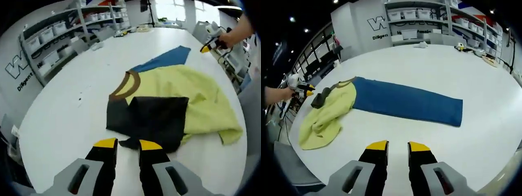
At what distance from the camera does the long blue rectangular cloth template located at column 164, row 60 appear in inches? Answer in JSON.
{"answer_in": 14.4}
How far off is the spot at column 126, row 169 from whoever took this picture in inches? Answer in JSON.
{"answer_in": 5.4}
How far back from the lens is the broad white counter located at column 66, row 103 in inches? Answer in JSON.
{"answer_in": 11.8}
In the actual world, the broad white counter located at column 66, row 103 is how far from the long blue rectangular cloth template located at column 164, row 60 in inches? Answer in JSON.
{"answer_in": 17.6}
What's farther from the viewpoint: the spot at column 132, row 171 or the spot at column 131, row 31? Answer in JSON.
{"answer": "spot at column 131, row 31"}
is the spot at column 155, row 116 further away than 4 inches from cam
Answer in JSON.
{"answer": true}
